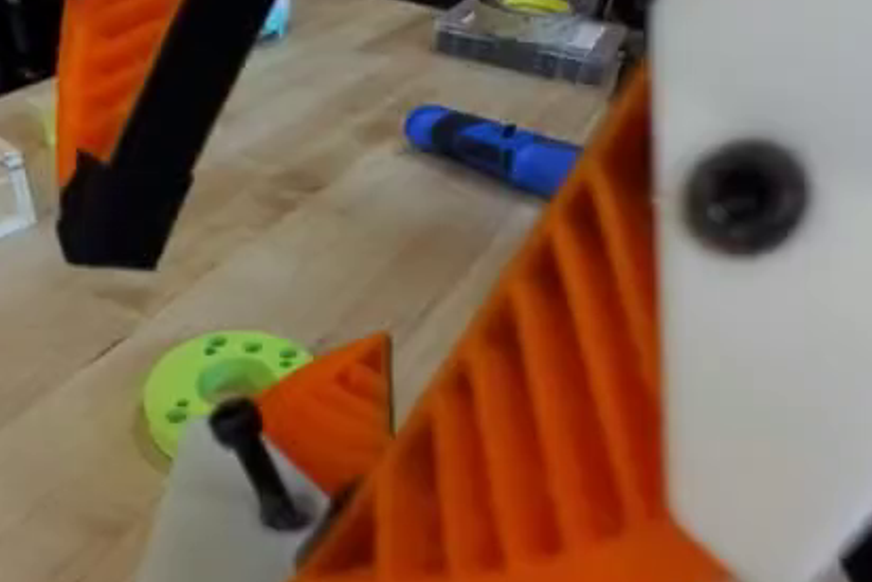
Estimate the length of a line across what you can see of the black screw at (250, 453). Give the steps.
Physical span ≈ 2.5 cm
Edges: (224, 401), (290, 531)
Apparent span = √((290 - 224)² + (531 - 401)²) = 146 px
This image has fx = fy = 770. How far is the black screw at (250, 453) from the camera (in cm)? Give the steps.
Depth = focal length · physical span / apparent span = 770 · 2.5 / 146 = 13.2 cm
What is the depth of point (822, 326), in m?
0.070
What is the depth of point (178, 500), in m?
0.134
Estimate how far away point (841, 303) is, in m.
0.068
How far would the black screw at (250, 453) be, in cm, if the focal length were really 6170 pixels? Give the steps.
Depth = focal length · physical span / apparent span = 6170 · 2.5 / 146 = 105.7 cm
